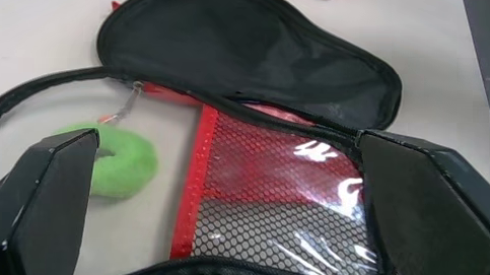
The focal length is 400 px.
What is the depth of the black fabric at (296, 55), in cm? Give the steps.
Physical size ~ 27.2 cm
Edges: (115, 11), (400, 81)
Size in pixels = sqrt((400 - 115)**2 + (81 - 11)**2) = 293 px
Distance = focal length * physical size / size in pixels = 400 * 27.2 / 293 = 37.1 cm
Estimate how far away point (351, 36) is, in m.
0.39
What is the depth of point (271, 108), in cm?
28.7
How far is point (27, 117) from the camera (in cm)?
30.1
